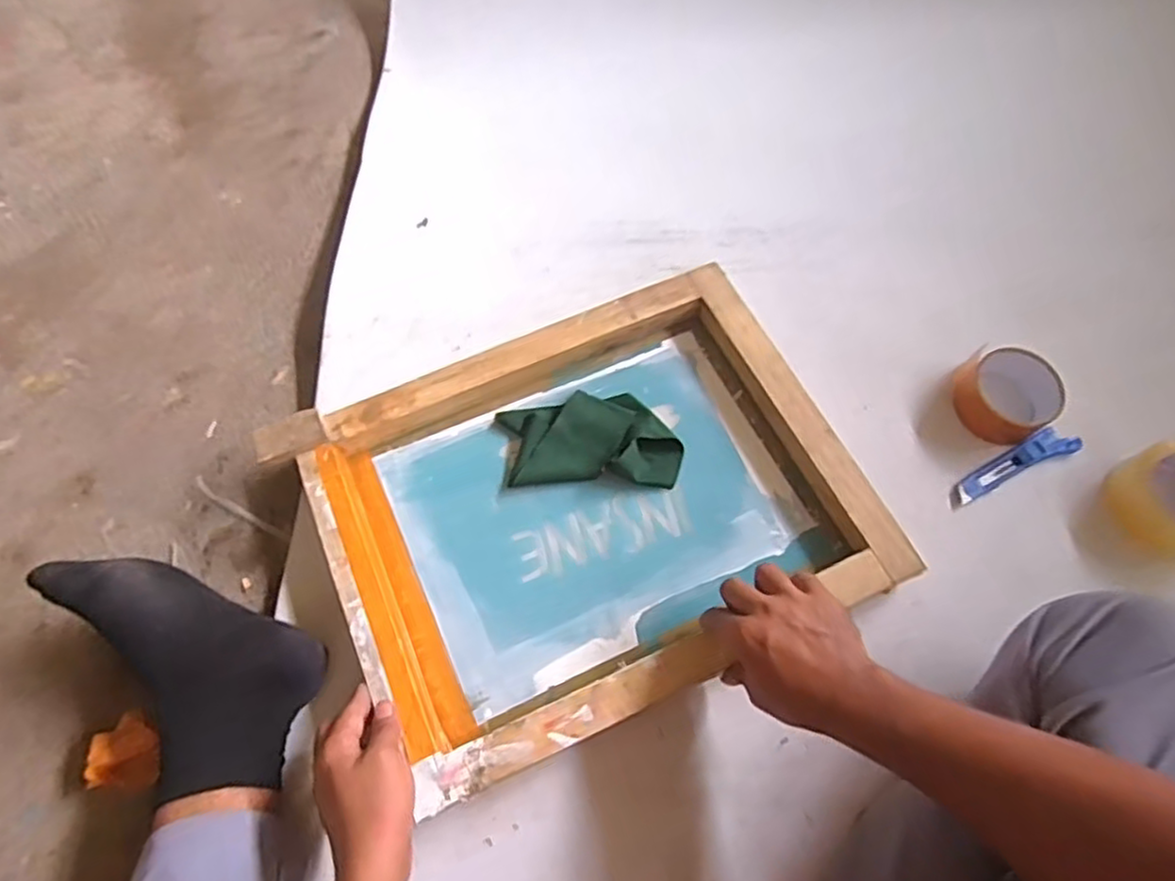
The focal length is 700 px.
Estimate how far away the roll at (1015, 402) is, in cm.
67.3
